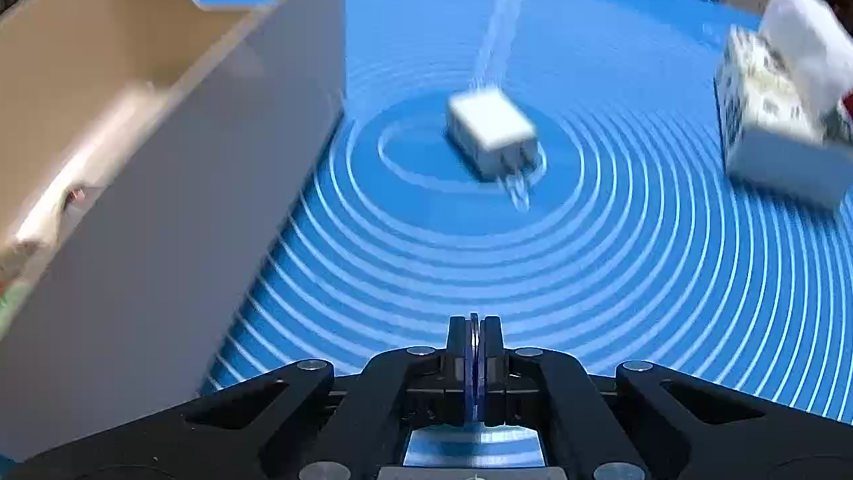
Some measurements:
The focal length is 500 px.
[INFO] true length of the white charger: 60 millimeters
[INFO] more distant: the white charger or the bin: The white charger
[INFO] sensor-to-tissue box distance: 257 millimeters
[INFO] width across the white charger: 43 millimeters
[INFO] the blue mat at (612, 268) → the tissue box at (786, 121) length: 147 millimeters
